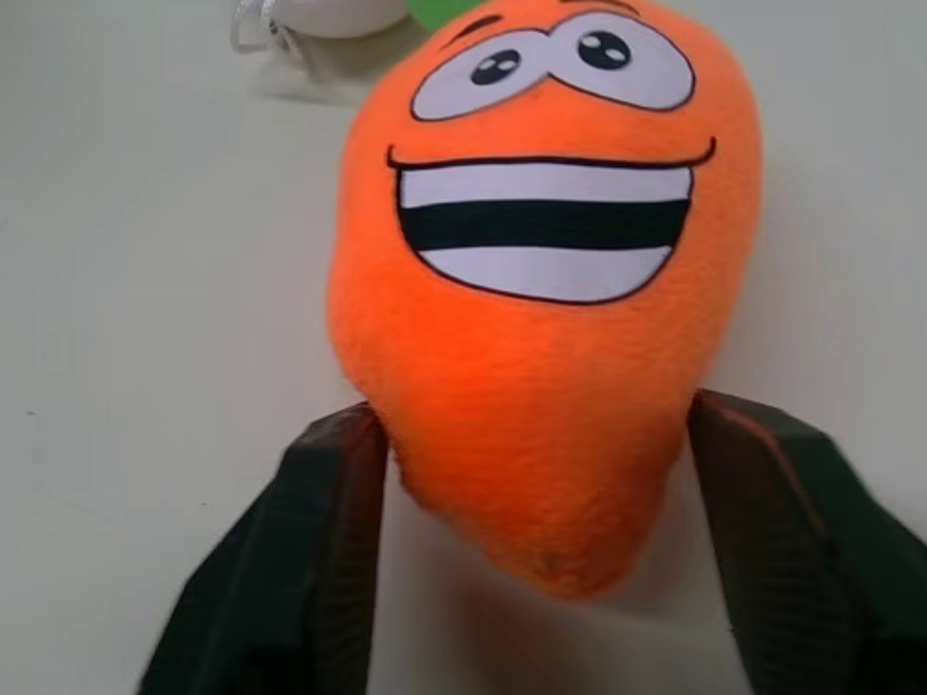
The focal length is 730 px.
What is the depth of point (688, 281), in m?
0.093
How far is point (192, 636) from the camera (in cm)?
6.2
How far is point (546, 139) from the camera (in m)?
0.096
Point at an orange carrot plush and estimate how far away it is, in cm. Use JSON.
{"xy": [555, 166], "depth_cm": 9.5}
